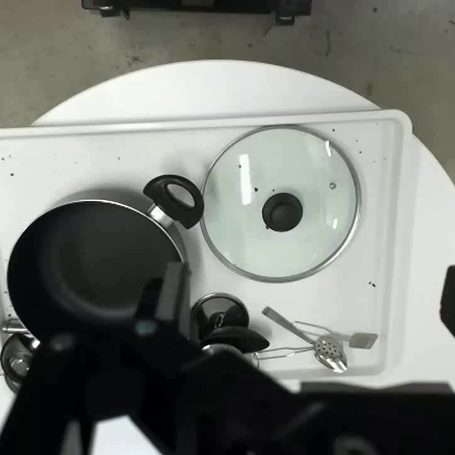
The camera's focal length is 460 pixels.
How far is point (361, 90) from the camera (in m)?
1.362
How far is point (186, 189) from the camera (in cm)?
65.9
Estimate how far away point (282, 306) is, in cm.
76.5
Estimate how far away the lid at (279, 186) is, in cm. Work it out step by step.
Real span ≈ 24.5 cm
Edges: (279, 126), (279, 282)
Span in the image = 282 - 126 = 156 px
Distance from the camera = focal length × real span / span in the image = 460 × 24.5 / 156 = 72.2 cm
